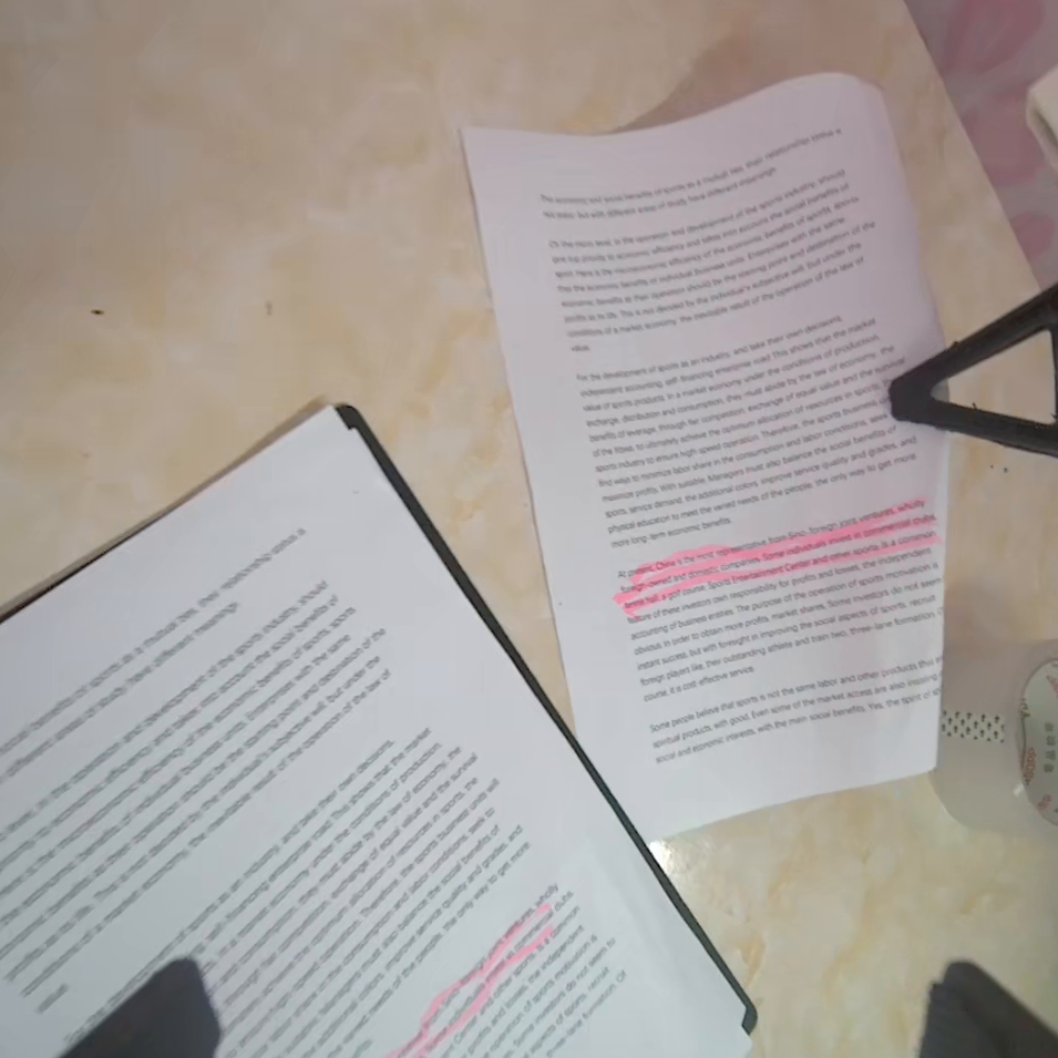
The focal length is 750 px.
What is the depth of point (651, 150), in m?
0.360
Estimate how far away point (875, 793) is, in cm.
38.3
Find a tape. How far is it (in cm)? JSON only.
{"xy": [1024, 777], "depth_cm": 36.4}
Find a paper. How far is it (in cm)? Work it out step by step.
Position in the image: (706, 278)
Edges: (680, 123), (809, 794)
Size in pixels = √((809 − 680)² + (794 − 123)²) = 683 px
Physical size ≈ 31.5 cm
Distance from the camera = focal length × physical size ÷ size in pixels = 750 × 31.5 ÷ 683 = 34.6 cm
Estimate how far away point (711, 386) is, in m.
0.358
